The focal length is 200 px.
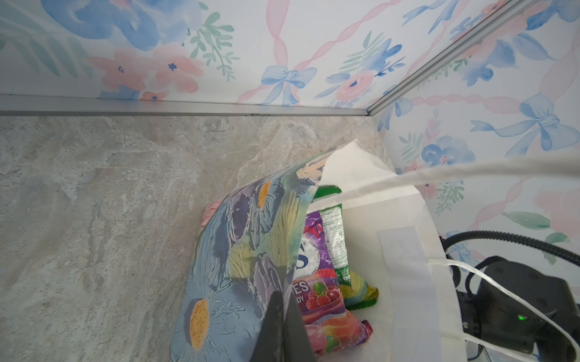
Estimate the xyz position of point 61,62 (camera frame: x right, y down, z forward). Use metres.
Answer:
(-0.279, -0.143, 0.252)

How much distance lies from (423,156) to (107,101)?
2.933 feet

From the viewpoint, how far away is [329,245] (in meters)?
0.21

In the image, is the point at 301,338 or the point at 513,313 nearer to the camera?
the point at 301,338

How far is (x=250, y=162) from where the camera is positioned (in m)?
0.41

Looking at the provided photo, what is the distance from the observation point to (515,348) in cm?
24.7

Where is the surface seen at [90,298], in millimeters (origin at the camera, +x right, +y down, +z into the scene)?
(-224, 121, 232)

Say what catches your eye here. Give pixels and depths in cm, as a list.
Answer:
- floral wall (284, 81): 46.9 cm
- green packet (335, 238): 21.6 cm
- purple packet (316, 294): 19.1 cm

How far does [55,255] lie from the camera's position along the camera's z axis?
8.96 inches

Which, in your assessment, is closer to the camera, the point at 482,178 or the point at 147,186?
the point at 147,186

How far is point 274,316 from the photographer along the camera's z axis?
0.248 ft

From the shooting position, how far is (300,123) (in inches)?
21.35

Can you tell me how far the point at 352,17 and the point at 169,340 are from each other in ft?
1.86

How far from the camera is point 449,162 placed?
0.69 meters

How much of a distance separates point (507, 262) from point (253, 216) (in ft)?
1.04

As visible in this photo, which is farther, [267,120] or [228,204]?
[267,120]

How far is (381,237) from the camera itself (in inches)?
9.73

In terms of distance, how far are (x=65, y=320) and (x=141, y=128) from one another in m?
0.24
